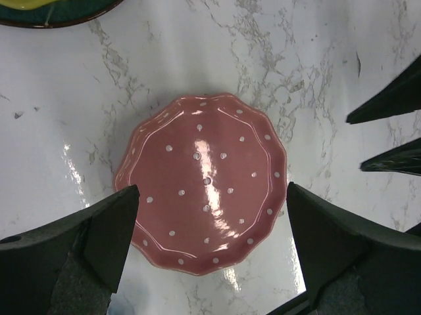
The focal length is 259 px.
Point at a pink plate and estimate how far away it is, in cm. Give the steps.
Location: (204, 217)
Endpoints: (179, 97), (229, 266)
Span in pixels = sqrt((229 - 179)**2 + (266 - 97)**2) = 176 px
Real span ~ 19.5 cm
Depth = focal length * real span / span in pixels = 259 * 19.5 / 176 = 28.7 cm
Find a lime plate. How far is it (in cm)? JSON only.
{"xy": [60, 13], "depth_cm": 19.9}
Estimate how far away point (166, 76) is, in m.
0.26
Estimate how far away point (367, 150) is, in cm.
40.1
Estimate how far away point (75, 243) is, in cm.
8.2
